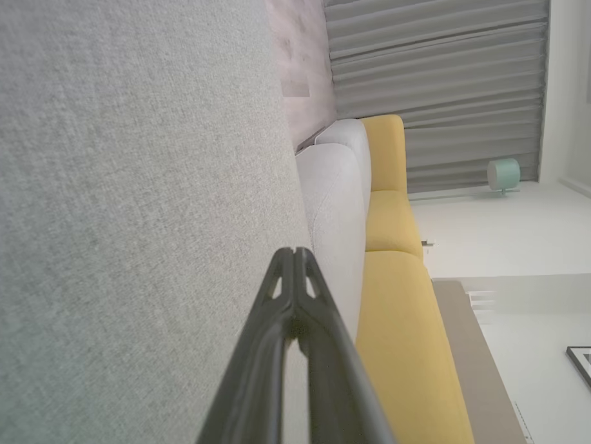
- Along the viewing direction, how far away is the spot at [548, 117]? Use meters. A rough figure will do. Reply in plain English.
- Close to 3.1 m.
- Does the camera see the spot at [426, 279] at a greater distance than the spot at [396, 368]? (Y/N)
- Y.
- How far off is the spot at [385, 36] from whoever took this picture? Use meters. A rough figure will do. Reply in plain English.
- The camera is 3.2 m from the spot at [385, 36].
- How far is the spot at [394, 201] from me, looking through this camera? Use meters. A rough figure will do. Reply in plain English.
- Depth: 2.5 m.
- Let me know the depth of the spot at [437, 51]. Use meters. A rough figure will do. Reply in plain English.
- About 3.1 m from the camera.
